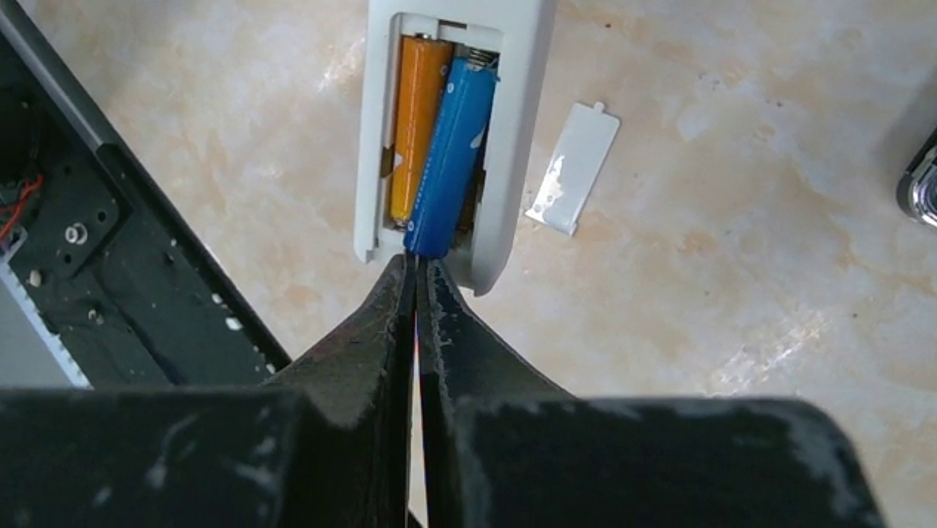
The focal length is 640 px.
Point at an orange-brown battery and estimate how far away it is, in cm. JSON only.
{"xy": [423, 53], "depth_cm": 12.8}
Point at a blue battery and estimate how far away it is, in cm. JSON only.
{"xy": [463, 120], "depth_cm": 13.0}
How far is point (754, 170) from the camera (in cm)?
28.7
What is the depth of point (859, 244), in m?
0.274
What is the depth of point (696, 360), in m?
0.297
